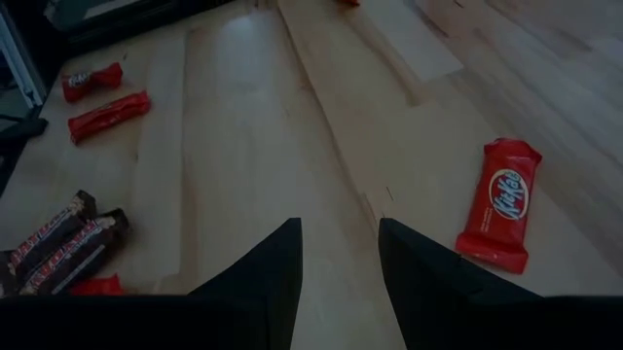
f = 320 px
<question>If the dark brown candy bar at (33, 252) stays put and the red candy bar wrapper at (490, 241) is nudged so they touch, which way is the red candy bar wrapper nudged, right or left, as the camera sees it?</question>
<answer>Left.</answer>
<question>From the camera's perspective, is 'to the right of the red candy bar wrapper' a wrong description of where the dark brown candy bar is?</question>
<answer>Yes.</answer>
